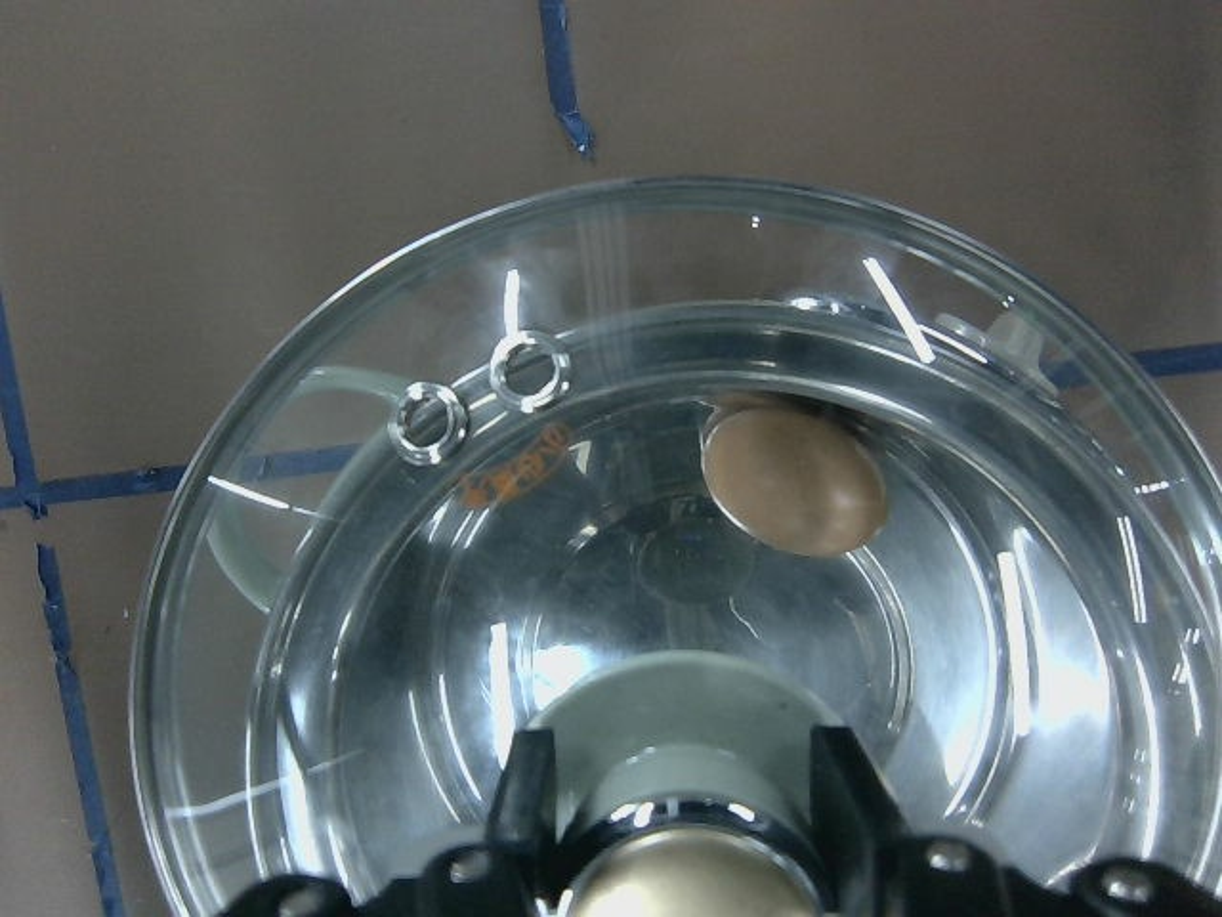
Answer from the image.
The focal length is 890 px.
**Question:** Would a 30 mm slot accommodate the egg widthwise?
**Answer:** no

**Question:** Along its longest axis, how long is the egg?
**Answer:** roughly 59 mm

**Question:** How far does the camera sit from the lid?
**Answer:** roughly 226 mm

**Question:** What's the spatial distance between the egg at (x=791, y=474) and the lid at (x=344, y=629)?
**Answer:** roughly 131 mm

